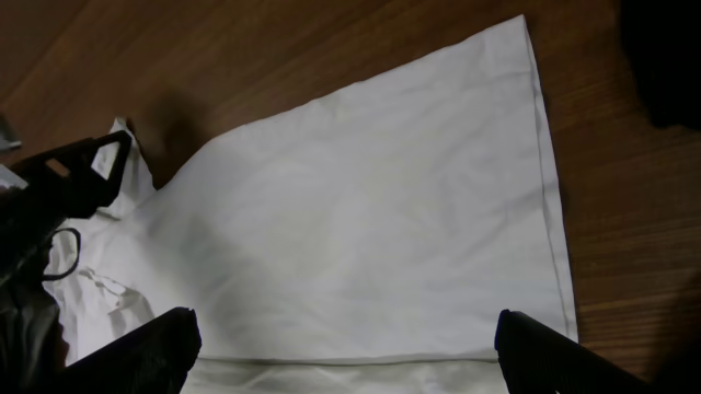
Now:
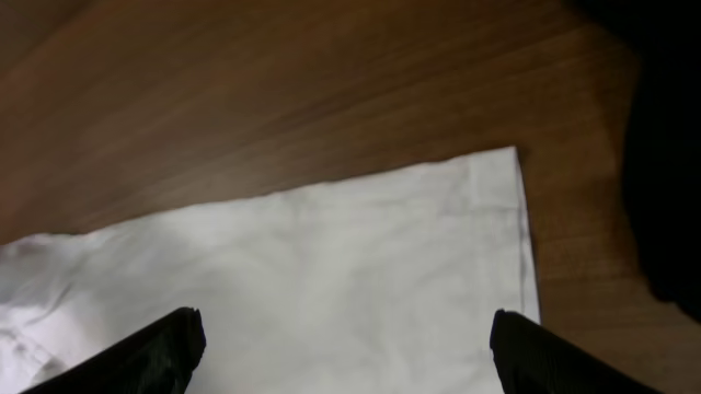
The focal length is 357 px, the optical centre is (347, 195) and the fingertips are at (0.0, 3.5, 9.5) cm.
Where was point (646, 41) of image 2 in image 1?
out of view
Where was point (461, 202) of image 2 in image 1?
[479, 76]
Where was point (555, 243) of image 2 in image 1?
[565, 96]
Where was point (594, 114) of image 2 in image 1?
out of view
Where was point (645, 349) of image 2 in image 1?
[648, 171]
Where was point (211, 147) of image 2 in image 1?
[252, 72]
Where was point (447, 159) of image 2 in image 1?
[464, 39]
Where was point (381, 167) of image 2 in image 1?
[406, 60]
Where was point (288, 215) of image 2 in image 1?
[324, 118]
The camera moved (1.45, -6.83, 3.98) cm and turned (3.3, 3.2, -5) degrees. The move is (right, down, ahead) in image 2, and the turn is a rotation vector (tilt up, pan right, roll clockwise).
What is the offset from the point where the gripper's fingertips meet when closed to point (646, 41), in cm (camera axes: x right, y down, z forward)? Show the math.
Match in image 1: out of view, so can't triangulate
Depth ≈ 18.7 cm
Right of the camera ≈ 15.9 cm
Down from the camera ≈ -8.2 cm
Offset = (right, down, depth) - fingertips = (15.9, -8.2, 18.7) - (0.0, 3.5, 9.5) = (15.9, -11.7, 9.2) cm
Between the fingers? no
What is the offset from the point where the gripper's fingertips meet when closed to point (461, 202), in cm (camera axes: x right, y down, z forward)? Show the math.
Match in image 1: (479, 76)
Lens distortion: small
With the camera's turn undone = (479, 76) rotated by (-3.3, -3.2, 5) degrees = (463, 111)
Parallax in y = 111 - 202 = -91 px
Pixels from centre = 111 - 195 = -84 px
Depth = (focal length × move down - pixels from centre × move ahead) / parallax = (357 × (-6.83) - (-84) × 3.98) / (-91) = (-2438.31 - (-334.32)) / (-91) = -2103.99 / (-91) = 23.1 cm
Right of the camera = (x - centre x) × depth / focal length = (461 - 347) × 23.1 / 357 = 7.4 cm
Down from the camera = (y - centre y) × depth / focal length = (202 - 195) × 23.1 / 357 = 0.5 cm
Offset = (right, down, depth) - fingertips = (7.4, 0.5, 23.1) - (0.0, 3.5, 9.5) = (7.4, -3.0, 13.6) cm
Between the fingers? no
